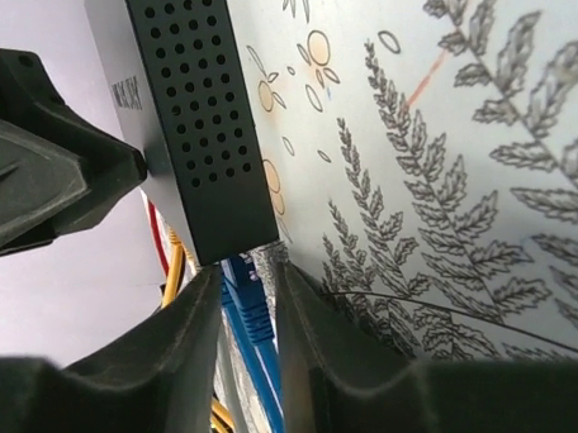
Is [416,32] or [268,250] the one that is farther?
[268,250]

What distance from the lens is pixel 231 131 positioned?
0.14 metres

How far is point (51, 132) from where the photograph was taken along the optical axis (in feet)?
0.73

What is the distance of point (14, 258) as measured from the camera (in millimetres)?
677

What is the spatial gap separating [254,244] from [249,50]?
54 millimetres

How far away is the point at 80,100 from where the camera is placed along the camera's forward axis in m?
0.64

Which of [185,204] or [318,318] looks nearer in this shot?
[318,318]

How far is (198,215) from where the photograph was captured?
0.14 meters

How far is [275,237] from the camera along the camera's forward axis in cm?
14.8

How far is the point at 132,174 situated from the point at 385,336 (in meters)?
0.13

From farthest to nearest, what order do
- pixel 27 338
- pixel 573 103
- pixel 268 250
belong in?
pixel 27 338
pixel 268 250
pixel 573 103

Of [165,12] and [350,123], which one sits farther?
[165,12]

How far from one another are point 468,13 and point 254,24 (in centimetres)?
6.9

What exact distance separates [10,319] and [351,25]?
771mm

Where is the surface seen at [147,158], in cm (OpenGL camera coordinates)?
(-5.3, 2.2, -18.2)

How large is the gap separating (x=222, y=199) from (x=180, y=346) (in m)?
0.06

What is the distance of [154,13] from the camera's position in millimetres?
124

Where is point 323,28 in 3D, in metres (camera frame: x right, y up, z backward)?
(0.006, 0.033, -0.088)

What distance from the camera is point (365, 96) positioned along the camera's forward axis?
0.272 ft

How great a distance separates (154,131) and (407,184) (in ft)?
0.29

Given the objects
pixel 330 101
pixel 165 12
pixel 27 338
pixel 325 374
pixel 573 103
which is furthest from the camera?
pixel 27 338

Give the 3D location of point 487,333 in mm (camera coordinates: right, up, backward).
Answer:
(28, -17, -73)

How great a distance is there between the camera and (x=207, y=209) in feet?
0.45
